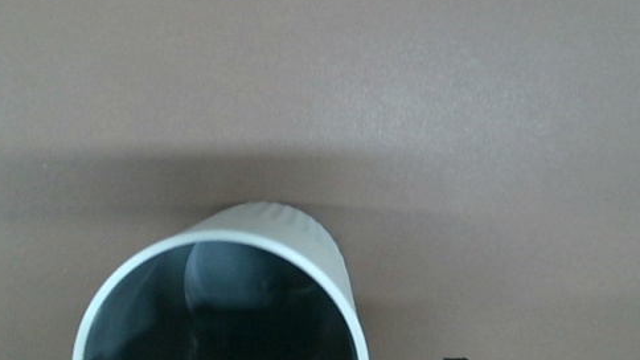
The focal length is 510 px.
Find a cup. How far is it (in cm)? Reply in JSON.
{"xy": [233, 314], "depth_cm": 22.0}
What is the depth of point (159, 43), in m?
0.215
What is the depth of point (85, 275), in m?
0.223
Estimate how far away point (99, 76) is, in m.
0.216
